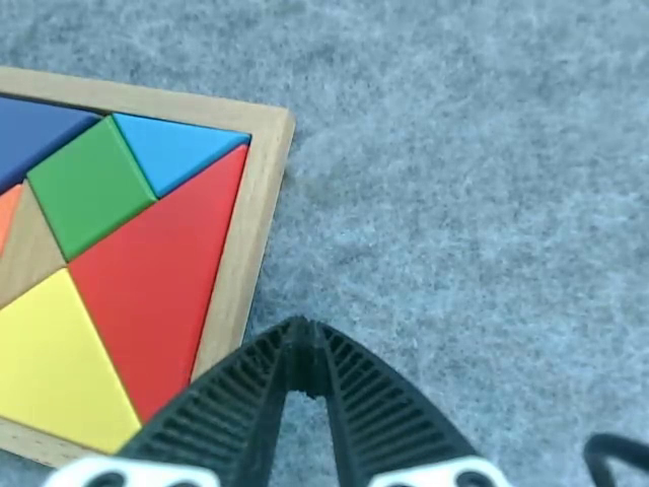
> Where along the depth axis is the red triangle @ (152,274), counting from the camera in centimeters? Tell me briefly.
13.6 centimeters, roughly.
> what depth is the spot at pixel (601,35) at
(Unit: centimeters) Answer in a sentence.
That's 13.6 centimeters.
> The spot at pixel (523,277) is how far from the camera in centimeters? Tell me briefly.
Roughly 13.0 centimeters.
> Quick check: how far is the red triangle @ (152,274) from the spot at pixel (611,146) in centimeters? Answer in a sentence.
I'd say 13.8 centimeters.
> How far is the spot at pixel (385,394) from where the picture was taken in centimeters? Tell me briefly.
Close to 9.4 centimeters.
